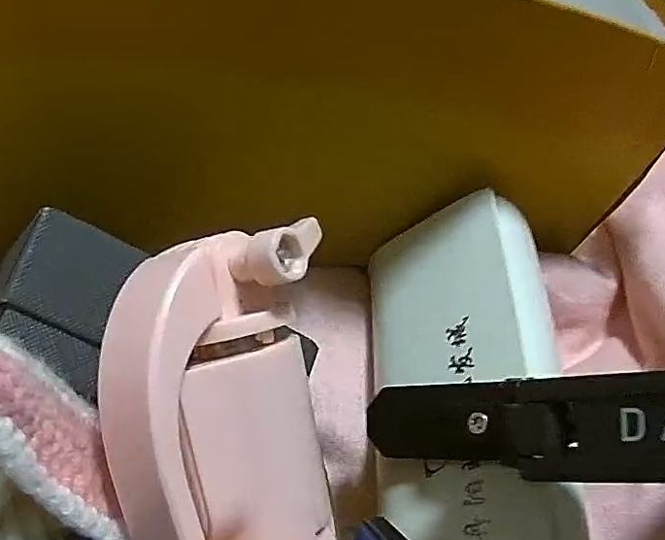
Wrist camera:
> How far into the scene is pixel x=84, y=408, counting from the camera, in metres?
Roughly 0.125 metres.
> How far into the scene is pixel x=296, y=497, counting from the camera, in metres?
Roughly 0.131 metres.
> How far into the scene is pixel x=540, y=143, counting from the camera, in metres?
Roughly 0.224 metres.
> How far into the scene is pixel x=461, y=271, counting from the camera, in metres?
Roughly 0.213 metres.
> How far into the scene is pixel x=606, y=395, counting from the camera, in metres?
Roughly 0.113 metres.
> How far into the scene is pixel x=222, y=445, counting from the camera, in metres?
Roughly 0.125 metres.
